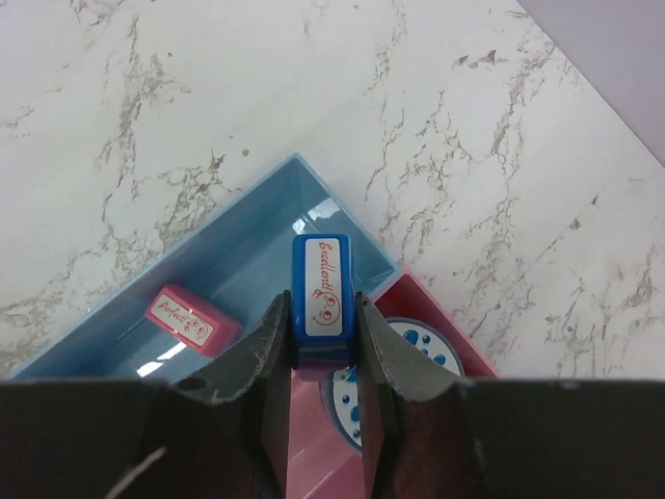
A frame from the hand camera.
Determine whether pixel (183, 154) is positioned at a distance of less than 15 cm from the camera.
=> no
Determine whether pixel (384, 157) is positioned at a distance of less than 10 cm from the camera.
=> no
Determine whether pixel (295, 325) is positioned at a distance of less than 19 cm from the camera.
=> yes
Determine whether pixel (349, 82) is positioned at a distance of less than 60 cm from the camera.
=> yes
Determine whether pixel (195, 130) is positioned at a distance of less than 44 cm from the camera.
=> yes
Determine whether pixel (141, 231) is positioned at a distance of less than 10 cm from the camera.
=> no
